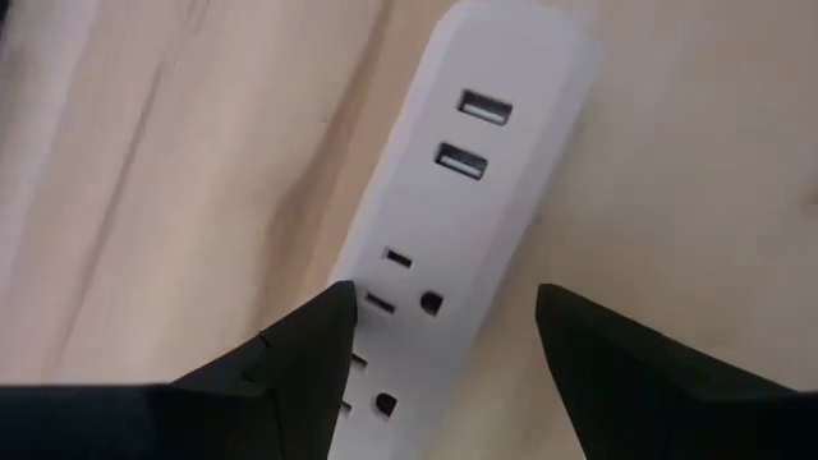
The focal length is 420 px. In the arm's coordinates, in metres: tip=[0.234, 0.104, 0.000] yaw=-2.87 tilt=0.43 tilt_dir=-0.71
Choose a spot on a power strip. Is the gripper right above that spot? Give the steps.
Power strip: pixel (473, 192)
Where the gripper would land: (450, 305)
Gap right in the image ≈ 0.007 m
Gap up in the image ≈ 0.028 m
Image right, in the arm's axes = (cos(yaw), sin(yaw)) = (cos(-2.87), sin(-2.87)) = (-0.963, -0.268)
Image up, in the arm's axes = (-sin(yaw), cos(yaw)) = (0.268, -0.963)
Move = gap right * image right + gap up * image up = 0.007 * (-0.963, -0.268) + 0.028 * (0.268, -0.963) = (0.001, -0.029) m
Target = tip + move = (0.234, 0.104) + (0.001, -0.029) = (0.235, 0.075) m
Distance to move = sqrt(0.001^2 + (-0.029)^2) = 0.029 m
Lined up (within 0.02 m)? 0.029 >= 0.02, so no
